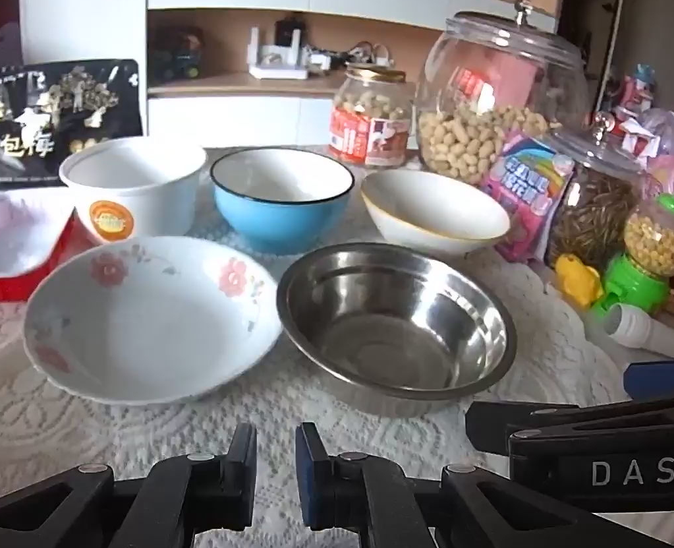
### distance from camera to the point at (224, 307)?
About 383mm from the camera.

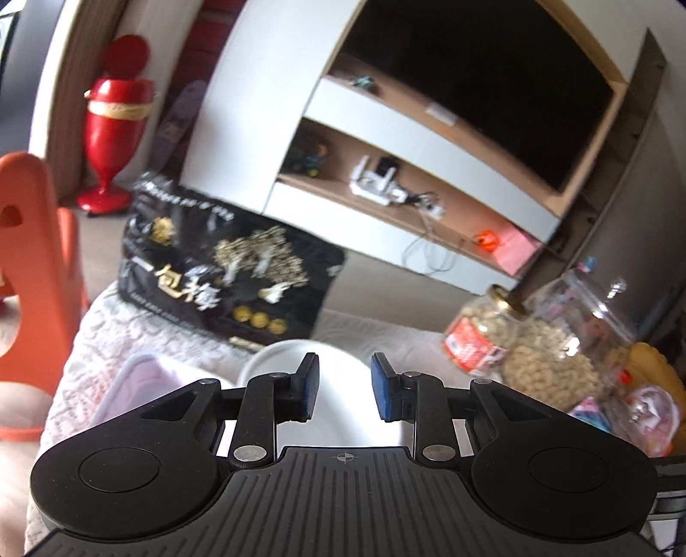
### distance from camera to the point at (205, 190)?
About 1425mm from the camera.

